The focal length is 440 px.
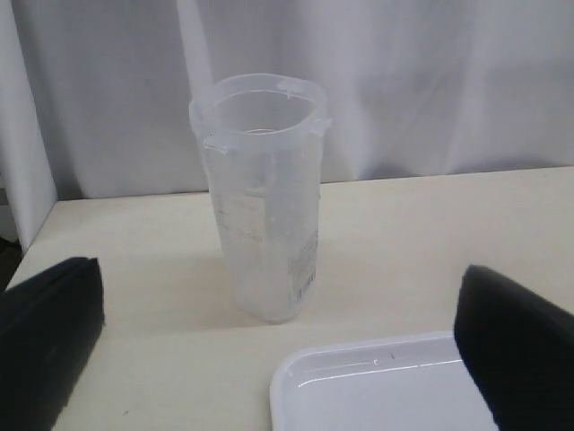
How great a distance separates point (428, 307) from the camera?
34.4cm

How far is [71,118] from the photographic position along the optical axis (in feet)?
1.361

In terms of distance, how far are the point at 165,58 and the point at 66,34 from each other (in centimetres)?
8.0

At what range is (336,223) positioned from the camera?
1.408 ft

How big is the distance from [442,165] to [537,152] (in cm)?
10.3

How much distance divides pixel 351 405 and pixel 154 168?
29.4 centimetres

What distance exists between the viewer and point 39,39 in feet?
1.209

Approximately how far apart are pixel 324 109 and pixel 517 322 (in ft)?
0.607

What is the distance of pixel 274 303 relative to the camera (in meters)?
0.323

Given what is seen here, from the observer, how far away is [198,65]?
38.8 centimetres

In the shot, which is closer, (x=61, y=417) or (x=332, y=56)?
(x=61, y=417)

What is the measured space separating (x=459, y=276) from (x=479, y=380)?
0.278m

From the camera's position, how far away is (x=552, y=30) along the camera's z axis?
0.405m

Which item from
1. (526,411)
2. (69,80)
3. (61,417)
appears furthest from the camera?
(69,80)

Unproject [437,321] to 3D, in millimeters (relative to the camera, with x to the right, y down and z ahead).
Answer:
(114, 94, 334)

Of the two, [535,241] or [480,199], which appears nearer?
[535,241]

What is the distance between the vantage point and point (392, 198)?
45.7cm

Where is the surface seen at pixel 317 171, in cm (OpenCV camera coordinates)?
(2.0, -1.5, 27.6)

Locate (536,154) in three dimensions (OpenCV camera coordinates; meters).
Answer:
(0.272, -0.044, 0.483)

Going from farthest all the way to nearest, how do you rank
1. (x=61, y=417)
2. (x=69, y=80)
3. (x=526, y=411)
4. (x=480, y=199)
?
(x=480, y=199)
(x=69, y=80)
(x=61, y=417)
(x=526, y=411)

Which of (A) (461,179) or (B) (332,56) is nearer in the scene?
(B) (332,56)

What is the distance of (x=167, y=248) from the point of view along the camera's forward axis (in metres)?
0.409

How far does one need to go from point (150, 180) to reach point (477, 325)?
0.403 m
